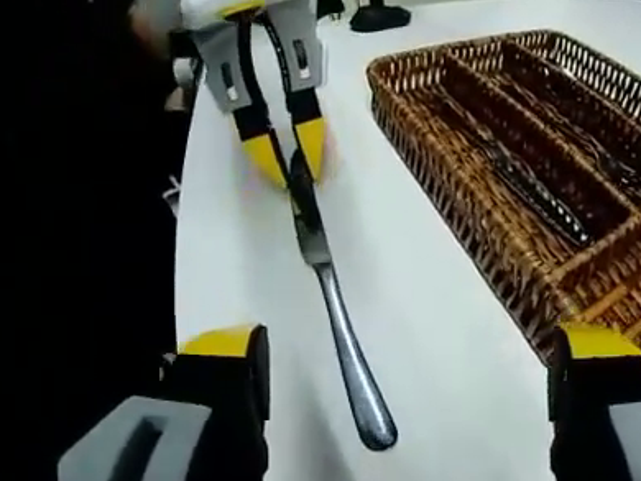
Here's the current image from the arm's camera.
The camera's distance to pixel [516, 338] comes out to 17.0 cm.
The camera sees pixel [365, 128] at a depth of 31.5 cm.
The depth at pixel [418, 230] is 23.3 cm.
For pixel [316, 84] versus pixel [492, 294], the deeper object is pixel [316, 84].
